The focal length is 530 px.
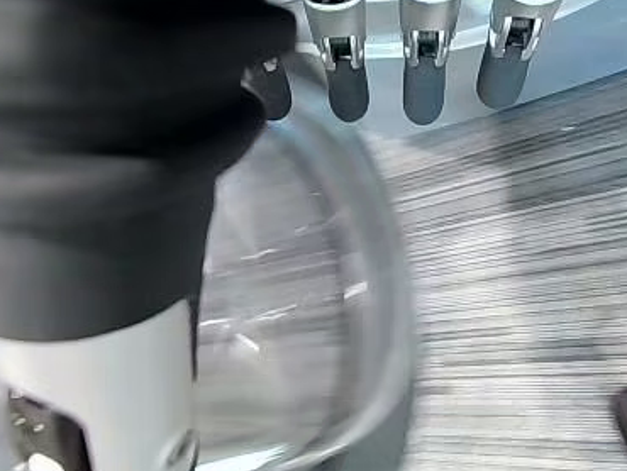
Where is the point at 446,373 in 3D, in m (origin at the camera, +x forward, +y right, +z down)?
(0.709, 0.180, 0.188)

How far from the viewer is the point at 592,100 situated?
60.5 cm

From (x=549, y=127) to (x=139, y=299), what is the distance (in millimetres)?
663

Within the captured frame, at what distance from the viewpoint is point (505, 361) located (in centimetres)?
65.5

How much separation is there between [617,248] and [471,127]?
0.812 ft

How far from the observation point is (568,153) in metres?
0.619

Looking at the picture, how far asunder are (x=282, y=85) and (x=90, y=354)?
0.109m

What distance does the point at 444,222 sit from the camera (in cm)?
72.9

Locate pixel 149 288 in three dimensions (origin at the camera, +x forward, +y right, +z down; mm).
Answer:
(65, -19, 6)

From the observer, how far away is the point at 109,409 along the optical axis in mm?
72

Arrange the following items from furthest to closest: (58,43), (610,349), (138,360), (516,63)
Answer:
(610,349) > (516,63) > (138,360) > (58,43)

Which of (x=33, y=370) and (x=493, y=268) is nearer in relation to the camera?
(x=33, y=370)

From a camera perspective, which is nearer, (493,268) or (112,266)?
(112,266)

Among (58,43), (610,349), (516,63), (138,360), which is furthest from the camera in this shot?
(610,349)

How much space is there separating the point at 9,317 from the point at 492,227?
0.673 meters

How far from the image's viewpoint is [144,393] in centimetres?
7.3

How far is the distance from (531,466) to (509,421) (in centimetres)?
5.7

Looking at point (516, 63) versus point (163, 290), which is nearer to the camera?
point (163, 290)

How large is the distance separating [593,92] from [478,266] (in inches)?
10.03

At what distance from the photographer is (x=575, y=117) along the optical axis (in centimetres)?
61.7

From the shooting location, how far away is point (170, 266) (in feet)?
0.216

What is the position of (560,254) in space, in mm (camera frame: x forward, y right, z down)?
(617, 297, 24)

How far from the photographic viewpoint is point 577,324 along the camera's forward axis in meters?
0.599
